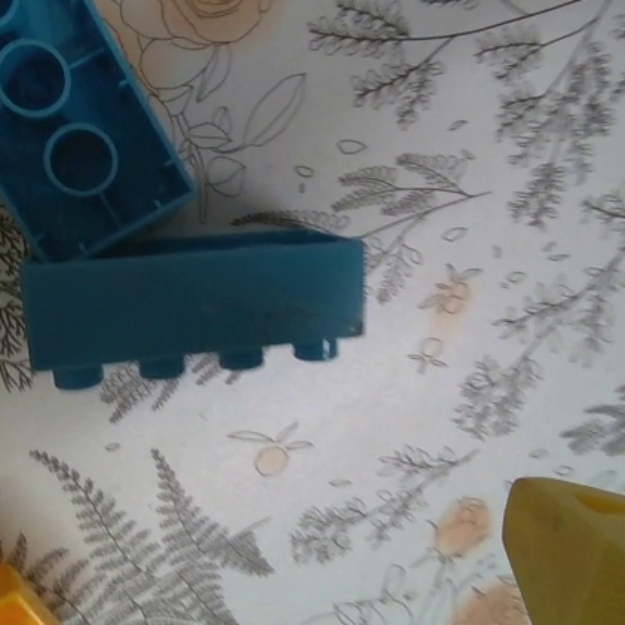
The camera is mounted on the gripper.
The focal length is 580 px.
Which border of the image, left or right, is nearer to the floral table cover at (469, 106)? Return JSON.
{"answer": "right"}
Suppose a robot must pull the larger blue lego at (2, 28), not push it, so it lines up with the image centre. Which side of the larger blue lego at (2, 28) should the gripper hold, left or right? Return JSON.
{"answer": "right"}
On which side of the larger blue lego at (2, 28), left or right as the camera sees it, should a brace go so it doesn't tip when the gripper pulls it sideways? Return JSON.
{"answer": "right"}
